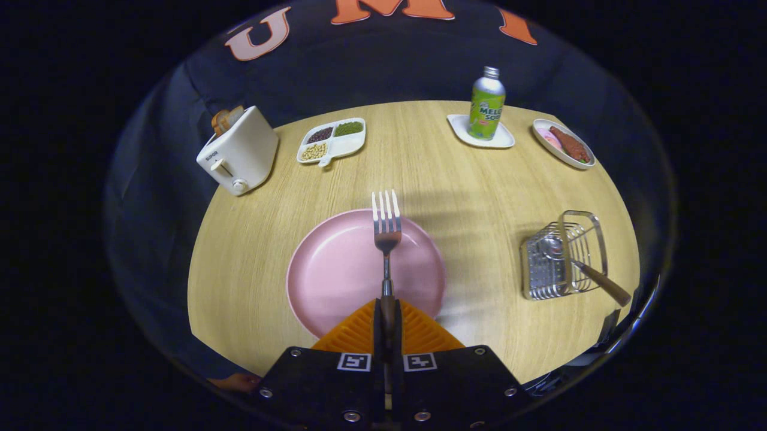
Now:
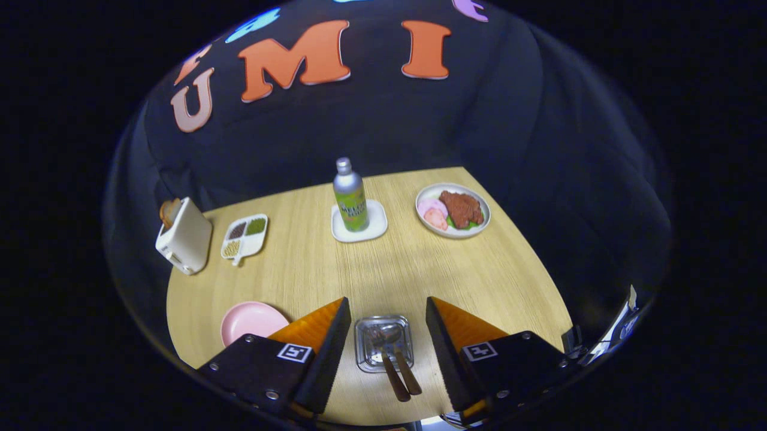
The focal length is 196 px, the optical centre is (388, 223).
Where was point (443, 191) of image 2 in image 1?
[552, 127]
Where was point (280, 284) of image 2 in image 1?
[398, 185]
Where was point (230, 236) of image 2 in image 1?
[309, 140]
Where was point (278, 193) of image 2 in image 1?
[368, 105]
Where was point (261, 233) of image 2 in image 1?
[359, 133]
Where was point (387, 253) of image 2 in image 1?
[522, 165]
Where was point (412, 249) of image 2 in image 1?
[543, 167]
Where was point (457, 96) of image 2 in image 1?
[551, 56]
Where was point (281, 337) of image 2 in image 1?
on the gripper
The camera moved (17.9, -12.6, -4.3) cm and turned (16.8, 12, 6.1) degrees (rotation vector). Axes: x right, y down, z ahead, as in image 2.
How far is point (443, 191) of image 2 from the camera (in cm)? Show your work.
In image 1: (552, 127)
Lens distortion: too large to triangulate
Depth ≈ 52.3 cm
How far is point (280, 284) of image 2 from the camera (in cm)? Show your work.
In image 1: (398, 185)
Lens distortion: too large to triangulate
Depth ≈ 36.1 cm
